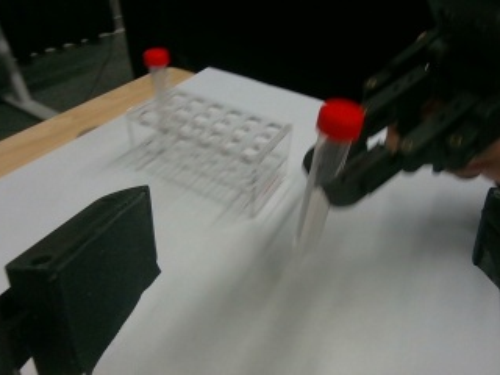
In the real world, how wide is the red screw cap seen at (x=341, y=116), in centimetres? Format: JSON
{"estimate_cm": 2.1}
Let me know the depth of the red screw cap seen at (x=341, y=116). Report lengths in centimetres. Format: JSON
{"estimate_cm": 15.5}
